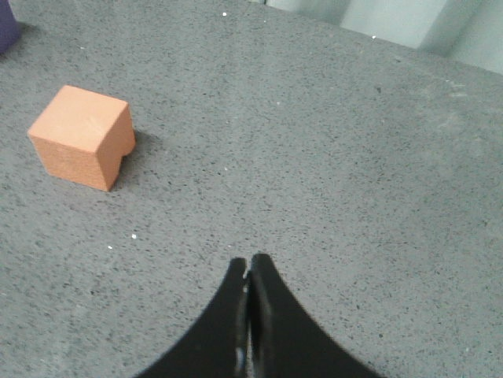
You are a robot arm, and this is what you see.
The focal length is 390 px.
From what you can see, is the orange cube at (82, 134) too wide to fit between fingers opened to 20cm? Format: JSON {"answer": false}
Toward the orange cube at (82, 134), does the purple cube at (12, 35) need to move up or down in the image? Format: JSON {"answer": "down"}
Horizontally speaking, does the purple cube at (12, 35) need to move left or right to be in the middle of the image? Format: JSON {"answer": "right"}
